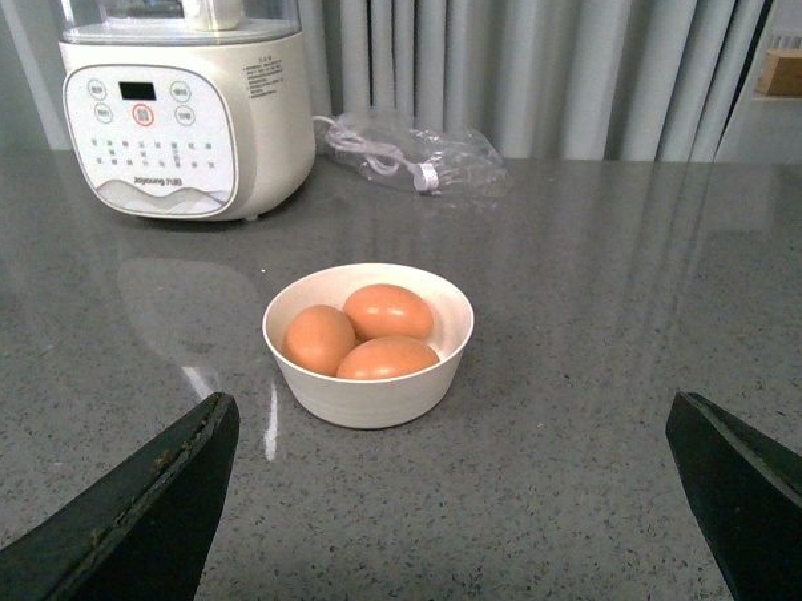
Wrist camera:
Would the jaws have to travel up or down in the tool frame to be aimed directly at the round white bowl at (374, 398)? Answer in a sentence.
The gripper should go down.
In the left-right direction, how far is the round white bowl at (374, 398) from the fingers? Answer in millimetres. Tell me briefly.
21 millimetres left, more or less.
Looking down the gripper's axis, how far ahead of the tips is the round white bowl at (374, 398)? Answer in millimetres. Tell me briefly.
127 millimetres more.
